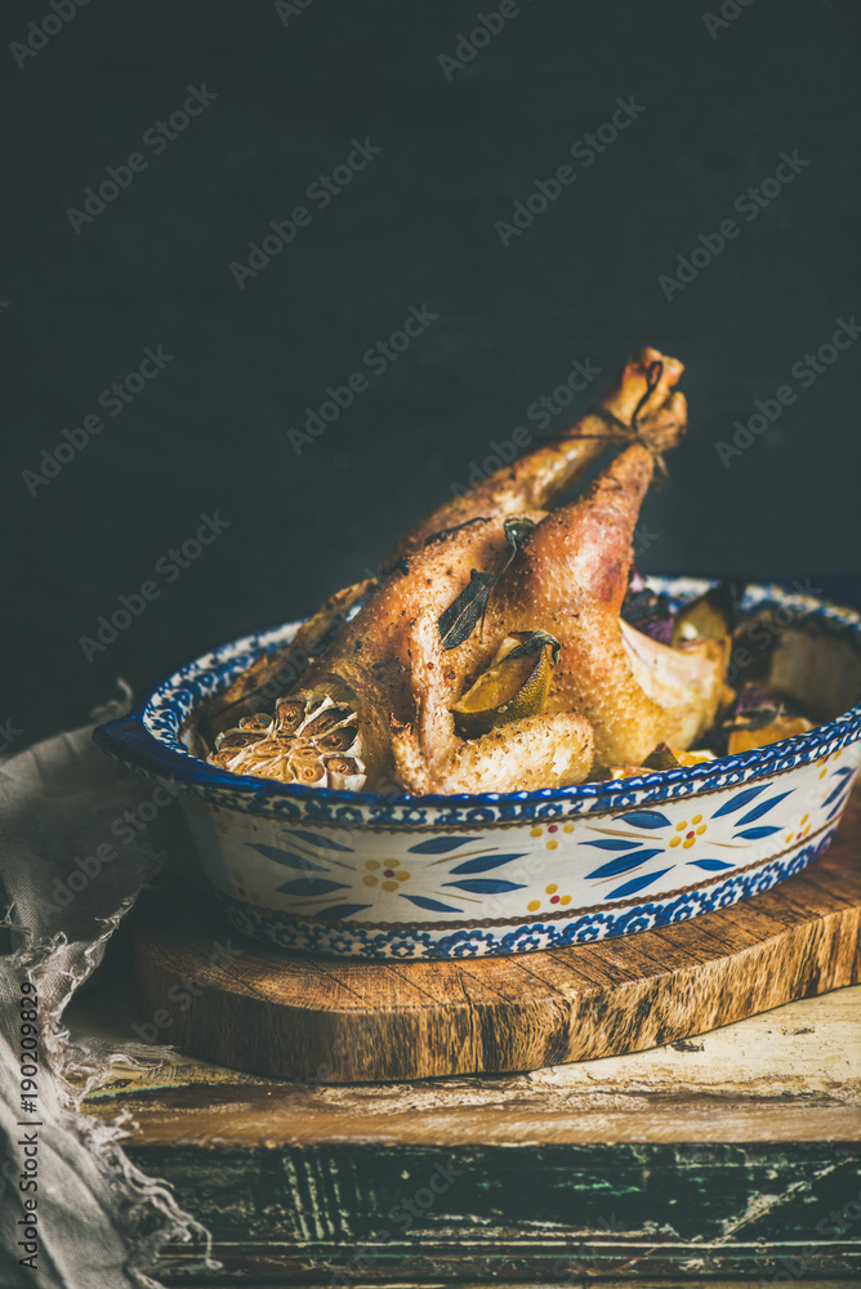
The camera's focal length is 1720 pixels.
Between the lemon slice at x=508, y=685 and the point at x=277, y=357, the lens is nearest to the lemon slice at x=508, y=685.
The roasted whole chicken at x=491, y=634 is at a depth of 669 millimetres.
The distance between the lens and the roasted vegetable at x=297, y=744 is 631 millimetres.
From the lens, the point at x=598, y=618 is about 672 millimetres away.
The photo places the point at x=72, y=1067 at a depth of 609 millimetres.
